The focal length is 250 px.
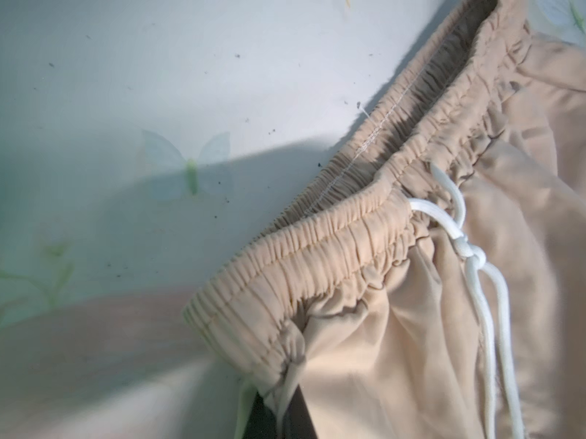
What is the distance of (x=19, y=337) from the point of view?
0.085m

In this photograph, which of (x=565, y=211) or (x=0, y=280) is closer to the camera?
(x=0, y=280)

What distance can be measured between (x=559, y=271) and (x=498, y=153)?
0.080 meters

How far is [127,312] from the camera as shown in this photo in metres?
0.099

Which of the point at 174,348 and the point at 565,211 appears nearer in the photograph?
the point at 174,348

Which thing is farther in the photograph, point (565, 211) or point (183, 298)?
point (565, 211)

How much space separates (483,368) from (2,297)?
9.55 inches

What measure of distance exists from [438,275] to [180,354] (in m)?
0.139

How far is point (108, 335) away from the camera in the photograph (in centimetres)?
9.5

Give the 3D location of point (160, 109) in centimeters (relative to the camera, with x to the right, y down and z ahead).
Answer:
(-6.3, -4.7, 11.5)

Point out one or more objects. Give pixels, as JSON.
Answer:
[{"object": "beige shorts", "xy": [429, 342]}]

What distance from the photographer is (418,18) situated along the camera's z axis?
18.0 centimetres

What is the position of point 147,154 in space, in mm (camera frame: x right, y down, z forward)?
(-67, -27, 110)

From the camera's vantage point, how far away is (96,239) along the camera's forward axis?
0.099 m

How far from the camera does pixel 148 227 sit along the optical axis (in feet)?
0.349

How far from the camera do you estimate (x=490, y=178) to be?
0.173m

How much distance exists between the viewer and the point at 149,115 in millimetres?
113

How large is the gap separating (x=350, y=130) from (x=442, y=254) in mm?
84
